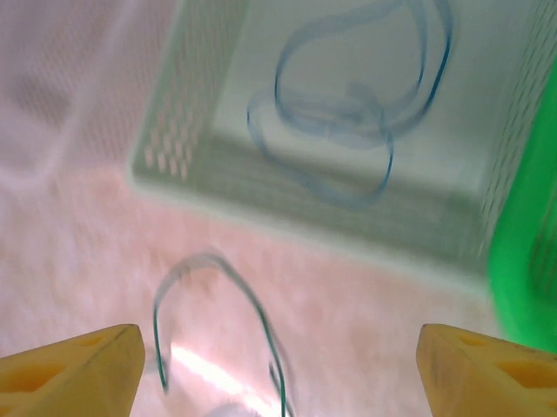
Viewed in portrait after a clockwise quarter-turn, does the green basket at <523, 251> lie toward the bottom or top?

bottom

If the green basket at <523, 251> were slid sideways to the nearer side edge of the photo, which edge would it reach, right or left?

right

